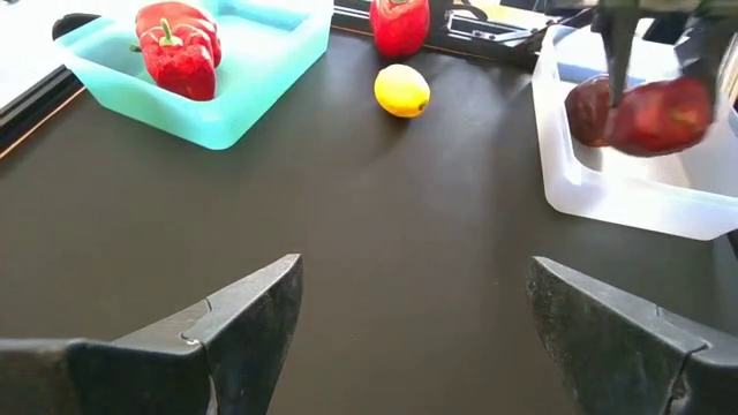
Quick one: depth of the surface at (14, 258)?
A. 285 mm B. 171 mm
A
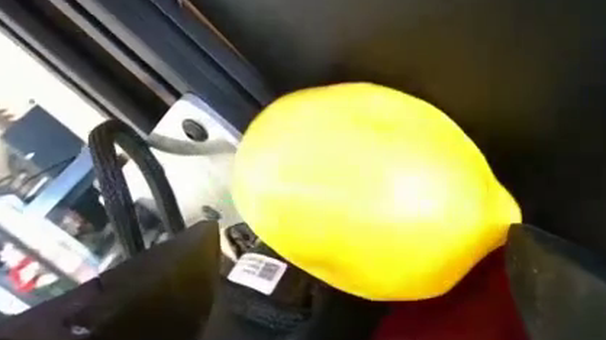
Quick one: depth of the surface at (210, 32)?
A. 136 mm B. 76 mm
A
